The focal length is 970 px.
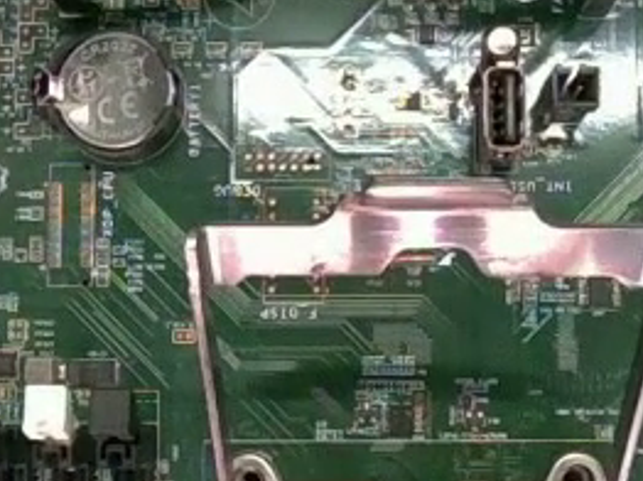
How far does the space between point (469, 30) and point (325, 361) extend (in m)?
0.06

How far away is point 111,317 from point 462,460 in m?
0.07

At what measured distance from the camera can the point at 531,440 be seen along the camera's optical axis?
0.16m

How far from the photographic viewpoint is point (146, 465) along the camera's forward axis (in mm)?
163

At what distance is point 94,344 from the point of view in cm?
16.9

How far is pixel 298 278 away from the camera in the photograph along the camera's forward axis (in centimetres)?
16.9

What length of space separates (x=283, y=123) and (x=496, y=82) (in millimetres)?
38

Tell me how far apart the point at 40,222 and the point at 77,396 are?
3.2 cm

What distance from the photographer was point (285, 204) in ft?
0.56

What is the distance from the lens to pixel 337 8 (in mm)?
176

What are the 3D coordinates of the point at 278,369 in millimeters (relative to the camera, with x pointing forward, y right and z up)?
(167, -7, -22)

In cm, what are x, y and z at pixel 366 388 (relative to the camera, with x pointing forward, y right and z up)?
(16.5, 0.8, -2.6)

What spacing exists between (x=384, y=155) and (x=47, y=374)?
69mm

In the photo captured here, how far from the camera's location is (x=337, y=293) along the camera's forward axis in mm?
168

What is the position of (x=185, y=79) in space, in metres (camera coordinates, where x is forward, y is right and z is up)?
(0.175, -0.024, 0.028)

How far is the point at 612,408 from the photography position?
0.532 ft

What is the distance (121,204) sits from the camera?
173mm
